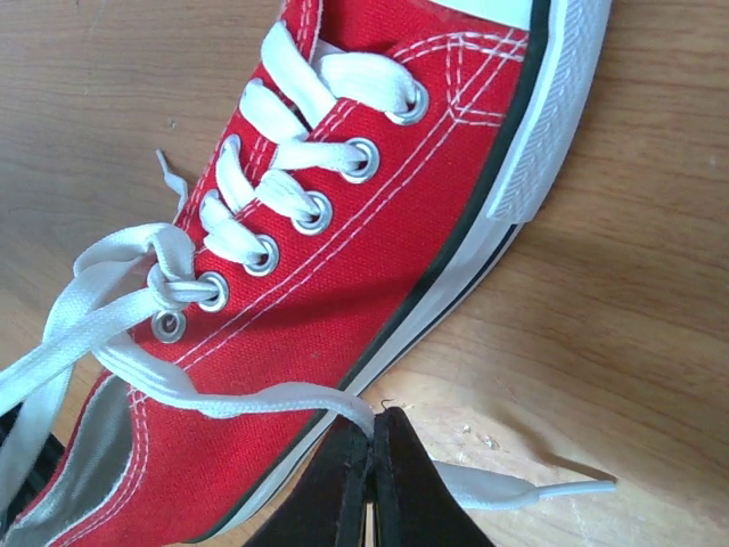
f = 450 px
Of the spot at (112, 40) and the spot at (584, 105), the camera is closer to the spot at (584, 105).
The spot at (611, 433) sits 4.5 in from the camera.
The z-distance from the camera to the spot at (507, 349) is 5.0 in.
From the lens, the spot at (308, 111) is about 4.2 in away.
